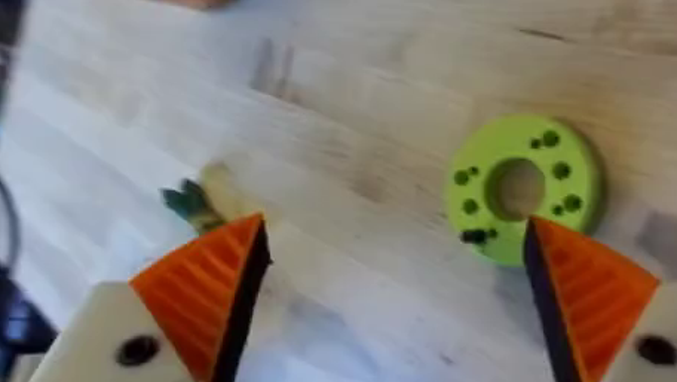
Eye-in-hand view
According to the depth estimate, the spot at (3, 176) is 32.9 inches from the camera.
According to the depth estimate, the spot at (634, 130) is 11.1 inches from the camera.
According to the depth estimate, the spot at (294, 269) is 17.2 inches from the camera.
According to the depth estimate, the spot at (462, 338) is 13.3 inches from the camera.
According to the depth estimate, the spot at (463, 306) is 13.4 inches from the camera.
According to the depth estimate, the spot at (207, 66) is 21.2 inches from the camera.
